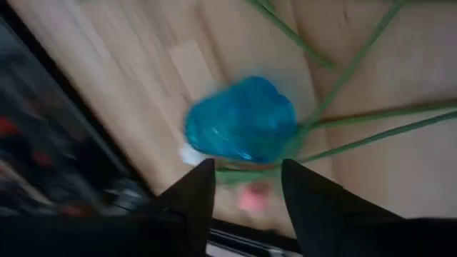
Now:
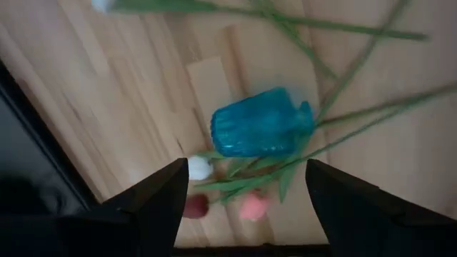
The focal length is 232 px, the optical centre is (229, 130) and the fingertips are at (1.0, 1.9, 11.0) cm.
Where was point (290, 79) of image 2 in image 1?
[277, 65]
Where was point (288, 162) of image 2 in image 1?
[277, 163]
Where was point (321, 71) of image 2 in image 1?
[313, 57]
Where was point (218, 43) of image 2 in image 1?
[190, 23]
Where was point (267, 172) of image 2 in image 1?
[258, 169]
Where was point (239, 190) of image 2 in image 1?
[239, 181]
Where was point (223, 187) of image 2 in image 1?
[224, 175]
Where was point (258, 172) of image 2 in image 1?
[252, 167]
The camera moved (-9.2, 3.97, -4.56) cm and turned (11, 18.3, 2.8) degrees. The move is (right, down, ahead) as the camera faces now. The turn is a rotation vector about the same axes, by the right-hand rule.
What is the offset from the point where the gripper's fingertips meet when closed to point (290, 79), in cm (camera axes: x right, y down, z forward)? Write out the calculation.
Match in image 1: (277, 65)
Lens distortion: small
Without the rotation = (277, 65) rotated by (-11, -18.3, -2.8) degrees = (200, 112)
Disparity in x = 200 - 290 = -90 px
Pixels from centre = 200 - 229 = -29 px
Depth = (focal length * move right - pixels from centre * move ahead) / disparity = (232 * (-9.2) - (-29) * (-4.56)) / (-90) = (-2134.4 - 132.24) / (-90) = -2266.64 / (-90) = 25.2 cm
Right of the camera = (x - centre x) * depth / focal length = (290 - 229) * 25.2 / 232 = 6.6 cm
Down from the camera = (y - centre y) * depth / focal length = (79 - 130) * 25.2 / 232 = -5.5 cm
Offset = (right, down, depth) - fingertips = (6.6, -5.5, 25.2) - (1.0, 1.9, 11.0) = (5.6, -7.4, 14.2) cm
Would the fingertips close on that exact spot? no
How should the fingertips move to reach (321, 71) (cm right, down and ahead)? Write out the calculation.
Match in image 1: (313, 57)
Lens distortion: small
Without the rotation = (313, 57) rotated by (-11, -18.3, -2.8) degrees = (231, 105)
Disparity in x = 231 - 321 = -90 px
Pixels from centre = 231 - 229 = 2 px
Depth = (focal length * move right - pixels from centre * move ahead) / disparity = (232 * (-9.2) - 2 * (-4.56)) / (-90) = (-2134.4 - (-9.12)) / (-90) = -2125.28 / (-90) = 23.6 cm
Right of the camera = (x - centre x) * depth / focal length = (321 - 229) * 23.6 / 232 = 9.4 cm
Down from the camera = (y - centre y) * depth / focal length = (71 - 130) * 23.6 / 232 = -6.0 cm
Offset = (right, down, depth) - fingertips = (9.4, -6.0, 23.6) - (1.0, 1.9, 11.0) = (8.4, -7.9, 12.6) cm
Would the fingertips close on that exact spot? no
